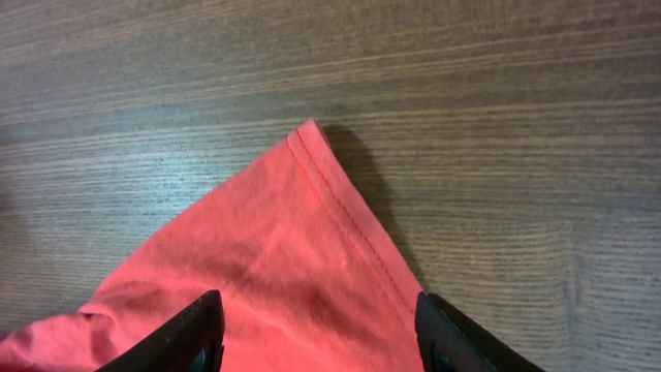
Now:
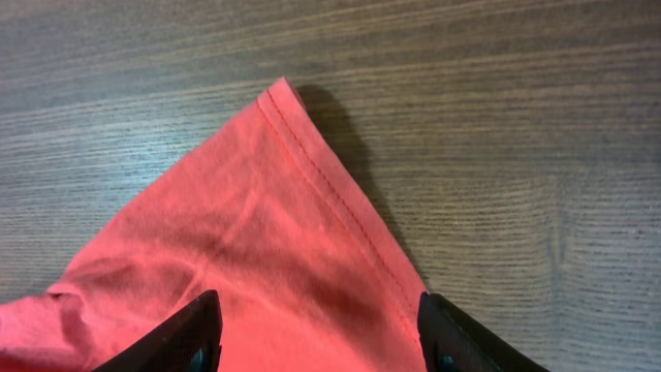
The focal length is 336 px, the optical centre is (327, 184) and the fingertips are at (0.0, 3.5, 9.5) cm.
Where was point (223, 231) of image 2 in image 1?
[250, 262]
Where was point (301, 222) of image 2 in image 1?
[324, 256]
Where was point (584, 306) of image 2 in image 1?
[600, 350]
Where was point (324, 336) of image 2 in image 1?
[344, 368]
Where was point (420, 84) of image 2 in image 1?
[441, 128]
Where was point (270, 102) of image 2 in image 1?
[299, 142]
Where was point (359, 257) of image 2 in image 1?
[380, 292]
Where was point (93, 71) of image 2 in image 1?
[132, 104]
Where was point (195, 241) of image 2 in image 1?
[223, 269]
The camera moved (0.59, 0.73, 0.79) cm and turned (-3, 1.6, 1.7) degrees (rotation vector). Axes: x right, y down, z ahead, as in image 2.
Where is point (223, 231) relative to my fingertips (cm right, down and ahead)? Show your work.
In image 1: (250, 262)
Lens distortion: small
Without the rotation = (250, 262) rotated by (3, -1.6, -1.7) degrees = (243, 246)
Disparity in x = 243 - 223 = 20 px
Pixels from centre = 243 - 327 = -84 px
Depth = (focal length * move right - pixels from centre * move ahead) / disparity = (336 * 0.59 - (-84) * 0.79) / 20 = (198.24 - (-66.36)) / 20 = 264.6 / 20 = 13.2 cm
Right of the camera = (x - centre x) * depth / focal length = (223 - 327) * 13.2 / 336 = -4.1 cm
Down from the camera = (y - centre y) * depth / focal length = (231 - 184) * 13.2 / 336 = 1.8 cm
From the fingertips = (right, down, depth) - fingertips = (-4.1, 1.8, 13.2) - (0.0, 3.5, 9.5) = (-4.1, -1.7, 3.7) cm
Would closing now pinch that exact spot? no
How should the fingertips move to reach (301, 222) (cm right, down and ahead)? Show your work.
In image 1: (324, 256)
Lens distortion: small
Without the rotation = (324, 256) rotated by (3, -1.6, -1.7) degrees = (317, 238)
Disparity in x = 317 - 301 = 16 px
Pixels from centre = 317 - 327 = -10 px
Depth = (focal length * move right - pixels from centre * move ahead) / disparity = (336 * 0.59 - (-10) * 0.79) / 16 = (198.24 - (-7.9)) / 16 = 206.14 / 16 = 12.9 cm
Right of the camera = (x - centre x) * depth / focal length = (301 - 327) * 12.9 / 336 = -1.0 cm
Down from the camera = (y - centre y) * depth / focal length = (222 - 184) * 12.9 / 336 = 1.5 cm
From the fingertips = (right, down, depth) - fingertips = (-1.0, 1.5, 12.9) - (0.0, 3.5, 9.5) = (-1.0, -2.0, 3.4) cm
Would closing now pinch that exact spot? no
